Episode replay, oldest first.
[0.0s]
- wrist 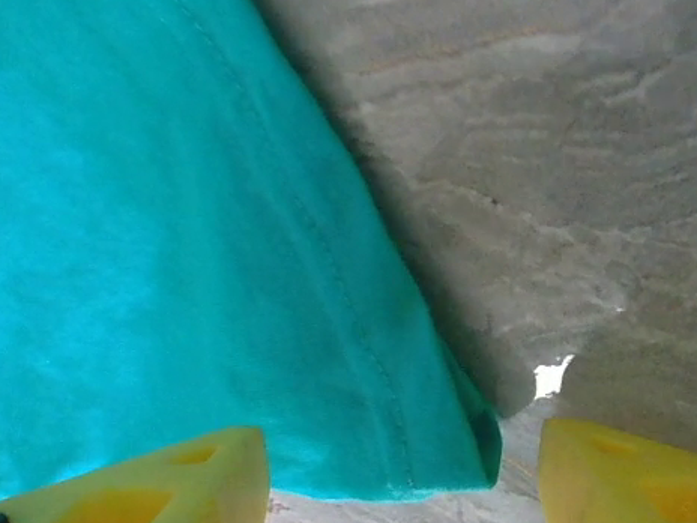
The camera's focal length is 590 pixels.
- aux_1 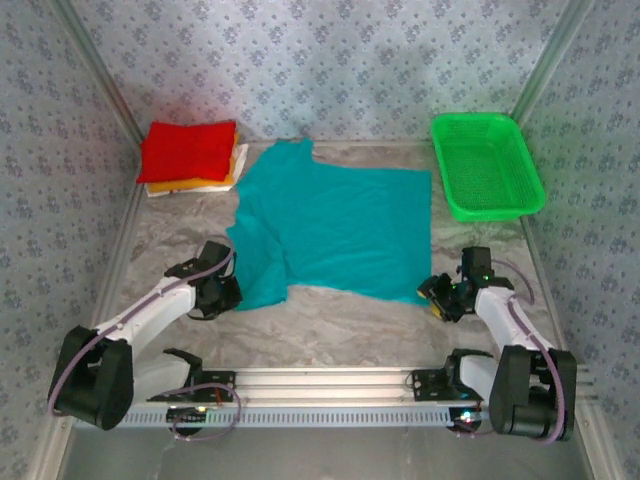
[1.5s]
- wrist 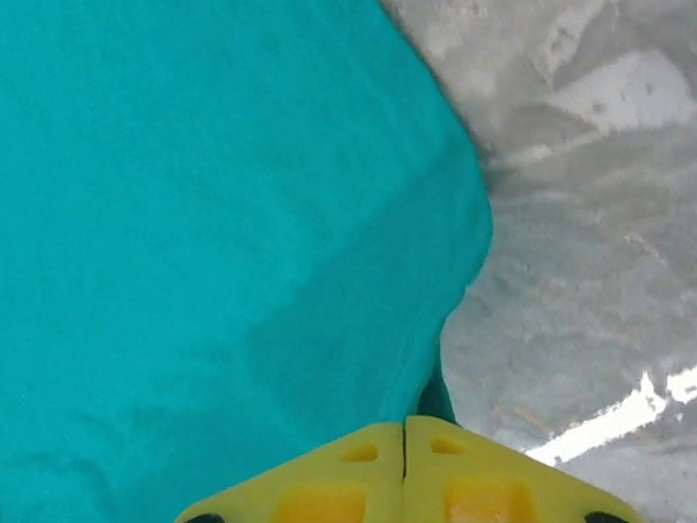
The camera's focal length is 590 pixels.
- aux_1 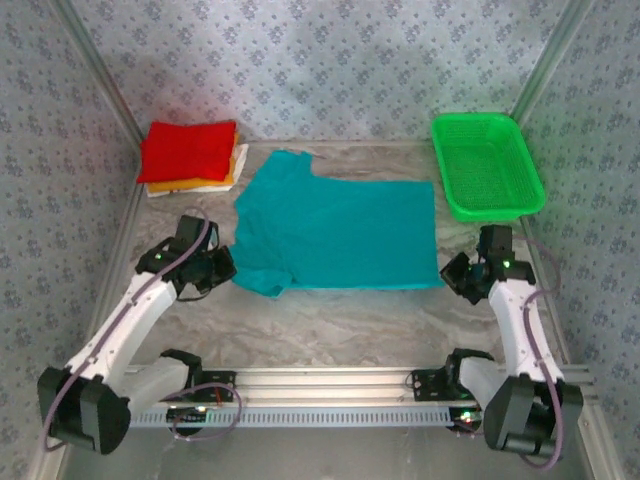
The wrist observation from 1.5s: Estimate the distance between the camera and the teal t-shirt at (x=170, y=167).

223 mm

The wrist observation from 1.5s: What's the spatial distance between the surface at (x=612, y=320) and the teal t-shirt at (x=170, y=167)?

163 mm

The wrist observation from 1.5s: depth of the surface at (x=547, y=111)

154 mm

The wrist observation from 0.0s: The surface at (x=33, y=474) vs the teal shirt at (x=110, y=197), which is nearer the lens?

the teal shirt at (x=110, y=197)

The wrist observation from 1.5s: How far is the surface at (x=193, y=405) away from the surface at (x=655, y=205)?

190 mm

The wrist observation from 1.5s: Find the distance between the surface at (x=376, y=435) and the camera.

86 mm

